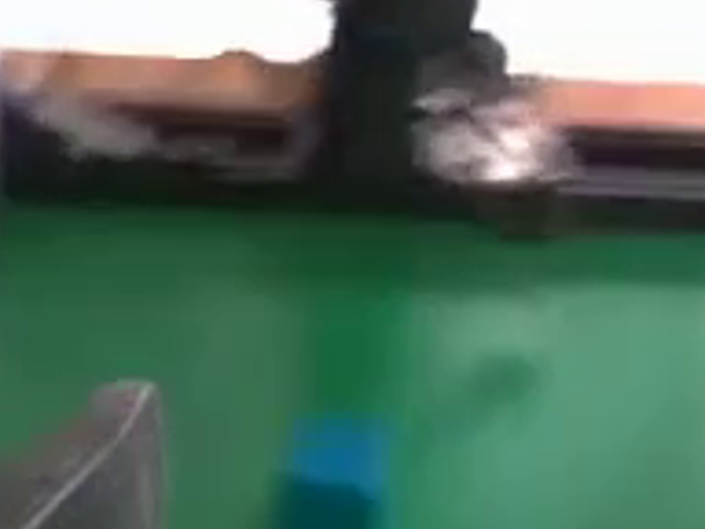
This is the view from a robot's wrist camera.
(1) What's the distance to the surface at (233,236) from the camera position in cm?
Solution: 50.9
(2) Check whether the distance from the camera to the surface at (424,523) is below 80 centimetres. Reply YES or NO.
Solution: YES.
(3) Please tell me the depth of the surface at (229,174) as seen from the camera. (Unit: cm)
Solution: 52.0
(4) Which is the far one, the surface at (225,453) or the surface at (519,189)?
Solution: surface at (519,189)
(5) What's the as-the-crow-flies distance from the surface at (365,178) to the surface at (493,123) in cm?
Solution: 6.7
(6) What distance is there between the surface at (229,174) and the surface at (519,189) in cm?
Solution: 12.6
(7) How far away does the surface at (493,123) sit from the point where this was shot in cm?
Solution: 54.4
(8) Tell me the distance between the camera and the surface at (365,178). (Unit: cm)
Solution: 52.5
